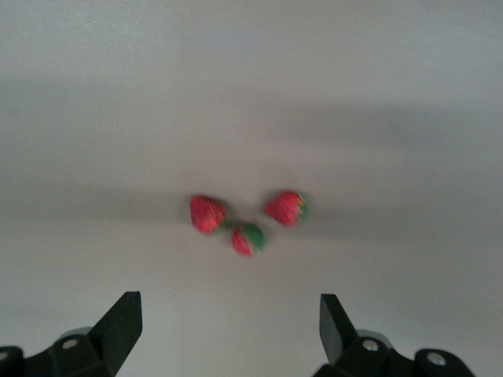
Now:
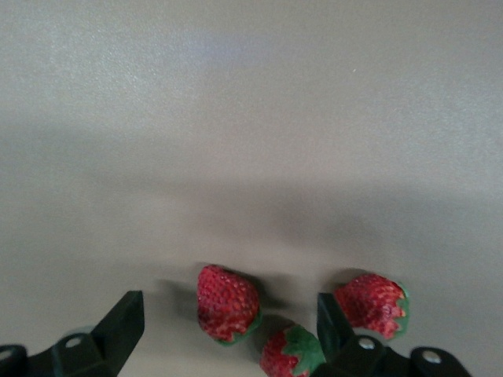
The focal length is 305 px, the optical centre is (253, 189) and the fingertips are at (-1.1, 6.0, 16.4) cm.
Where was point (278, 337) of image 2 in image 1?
[237, 231]
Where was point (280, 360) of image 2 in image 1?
[239, 242]
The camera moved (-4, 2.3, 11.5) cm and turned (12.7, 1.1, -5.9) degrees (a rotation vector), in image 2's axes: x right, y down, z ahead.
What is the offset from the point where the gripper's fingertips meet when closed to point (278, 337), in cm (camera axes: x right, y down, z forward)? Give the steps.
Same point in image 1: (237, 231)
Lens distortion: small
Corrected for the turn = (237, 231) rotated by (-12.7, -1.1, 5.9) degrees = (222, 301)
Parallax in x = 222 - 278 = -56 px
Pixels from centre = 222 - 253 = -31 px
Depth = (focal length · move right - pixels from centre · move ahead) / parallax = (305 · (-4) - (-31) · 11.5) / (-56) = (-1220 - (-356.5)) / (-56) = -863.5 / (-56) = 15.4 cm
Right of the camera = (x - centre x) · depth / focal length = (278 - 253) · 15.4 / 305 = 1.3 cm
Down from the camera = (y - centre y) · depth / focal length = (337 - 189) · 15.4 / 305 = 7.5 cm
From the fingertips = (right, down, depth) - fingertips = (1.3, 7.5, 15.4) - (-1.1, 6.0, 16.4) = (2.4, 1.5, -1.0) cm
Between the fingers? maybe
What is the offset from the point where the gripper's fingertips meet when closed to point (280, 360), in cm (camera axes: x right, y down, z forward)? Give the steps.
Same point in image 1: (239, 242)
Lens distortion: small
Corrected for the turn = (239, 242) rotated by (-12.7, -1.1, 5.9) degrees = (223, 313)
Parallax in x = 223 - 280 = -57 px
Pixels from centre = 223 - 253 = -30 px
Depth = (focal length · move right - pixels from centre · move ahead) / parallax = (305 · (-4) - (-30) · 11.5) / (-57) = (-1220 - (-345)) / (-57) = -875 / (-57) = 15.4 cm
Right of the camera = (x - centre x) · depth / focal length = (280 - 253) · 15.4 / 305 = 1.4 cm
Down from the camera = (y - centre y) · depth / focal length = (360 - 189) · 15.4 / 305 = 8.6 cm
From the fingertips = (right, down, depth) - fingertips = (1.4, 8.6, 15.4) - (-1.1, 6.0, 16.4) = (2.5, 2.6, -1.0) cm
Between the fingers? no
